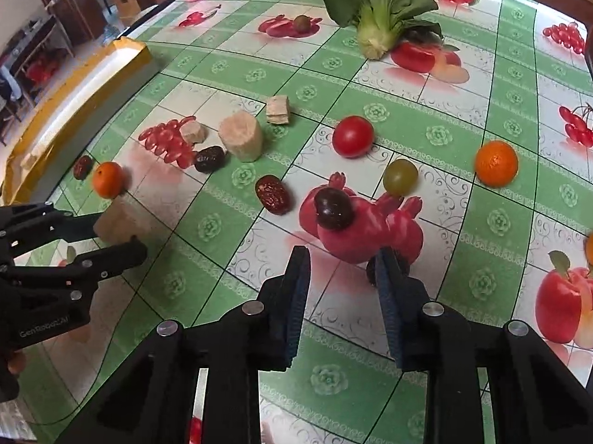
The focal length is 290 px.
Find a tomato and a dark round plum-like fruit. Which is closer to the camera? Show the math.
Tomato: pixel (353, 135), depth ≈ 20.4 cm
Dark round plum-like fruit: pixel (335, 213), depth ≈ 18.0 cm
Compare the depths: 18.0 < 20.4
Answer: dark round plum-like fruit
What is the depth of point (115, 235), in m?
0.141
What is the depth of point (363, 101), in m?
0.252
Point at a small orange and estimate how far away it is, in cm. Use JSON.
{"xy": [495, 165], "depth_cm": 18.3}
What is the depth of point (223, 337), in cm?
6.3
